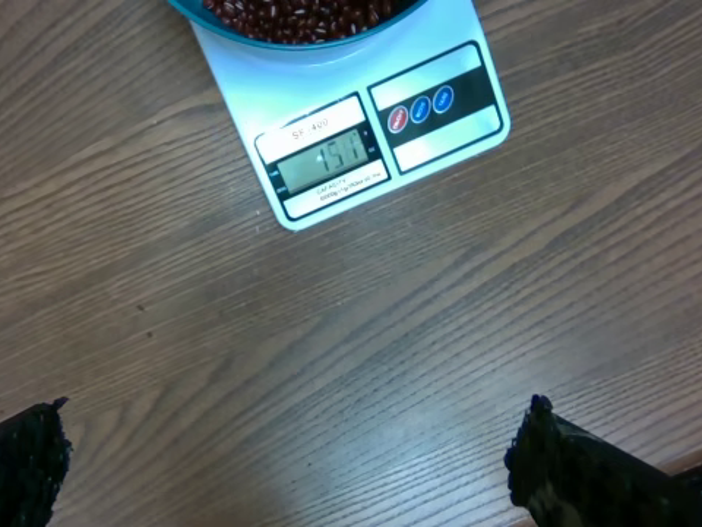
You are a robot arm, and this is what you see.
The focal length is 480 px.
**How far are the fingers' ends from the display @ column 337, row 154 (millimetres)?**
219 mm

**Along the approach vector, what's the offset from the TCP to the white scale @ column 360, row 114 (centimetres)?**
22.2 cm

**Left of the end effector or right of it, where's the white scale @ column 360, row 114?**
Right

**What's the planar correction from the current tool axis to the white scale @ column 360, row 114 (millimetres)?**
37 mm to the right, 28 mm up

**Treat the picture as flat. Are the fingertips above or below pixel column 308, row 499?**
Above

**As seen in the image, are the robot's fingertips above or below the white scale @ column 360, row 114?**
Below

